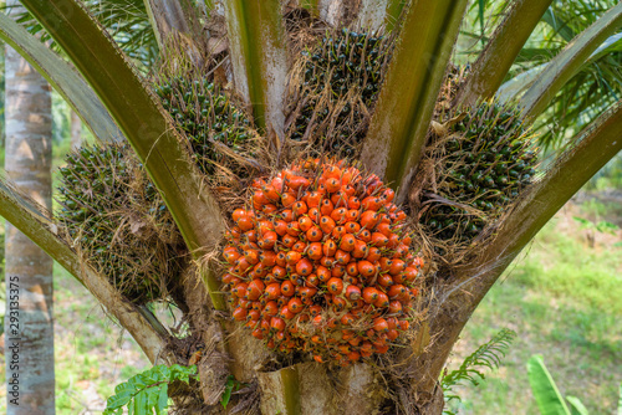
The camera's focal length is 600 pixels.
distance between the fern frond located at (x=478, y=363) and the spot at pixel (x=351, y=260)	51 cm.
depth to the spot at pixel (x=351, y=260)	84 cm.
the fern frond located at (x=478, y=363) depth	119 cm.
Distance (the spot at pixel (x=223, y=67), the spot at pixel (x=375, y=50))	30 cm.
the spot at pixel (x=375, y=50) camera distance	107 cm.
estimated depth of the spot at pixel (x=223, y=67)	117 cm.
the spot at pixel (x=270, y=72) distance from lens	109 cm.
